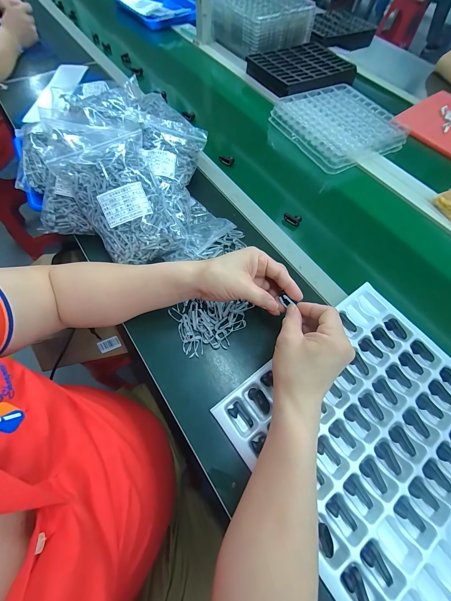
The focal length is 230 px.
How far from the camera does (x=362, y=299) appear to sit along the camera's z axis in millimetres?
395

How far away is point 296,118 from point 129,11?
2.868ft

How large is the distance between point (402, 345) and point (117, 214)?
0.482 meters

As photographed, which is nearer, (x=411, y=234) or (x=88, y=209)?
(x=88, y=209)

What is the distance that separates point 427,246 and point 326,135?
1.342 feet

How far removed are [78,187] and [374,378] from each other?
20.95 inches

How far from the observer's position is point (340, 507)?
0.272 meters

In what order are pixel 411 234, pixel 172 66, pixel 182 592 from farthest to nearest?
pixel 172 66, pixel 411 234, pixel 182 592

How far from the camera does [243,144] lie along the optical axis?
1.073 metres

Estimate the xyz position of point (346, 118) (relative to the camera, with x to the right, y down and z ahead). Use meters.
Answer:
(0.309, -0.463, 0.594)

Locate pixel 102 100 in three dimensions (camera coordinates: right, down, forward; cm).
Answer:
(-25.7, -41.9, 48.9)

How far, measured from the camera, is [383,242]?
730 millimetres

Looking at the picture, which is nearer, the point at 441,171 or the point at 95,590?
the point at 95,590

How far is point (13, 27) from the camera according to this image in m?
0.695

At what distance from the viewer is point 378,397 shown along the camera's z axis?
1.073ft

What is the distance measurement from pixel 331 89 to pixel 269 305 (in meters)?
0.698

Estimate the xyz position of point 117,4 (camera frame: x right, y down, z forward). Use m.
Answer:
(-0.414, -1.140, 0.898)

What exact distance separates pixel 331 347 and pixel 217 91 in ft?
3.563

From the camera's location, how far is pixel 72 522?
0.199m

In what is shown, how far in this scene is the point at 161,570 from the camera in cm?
36.2

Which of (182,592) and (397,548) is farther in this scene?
(182,592)

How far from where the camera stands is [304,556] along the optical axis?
208mm

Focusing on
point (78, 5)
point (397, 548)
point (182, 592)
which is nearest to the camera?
point (397, 548)
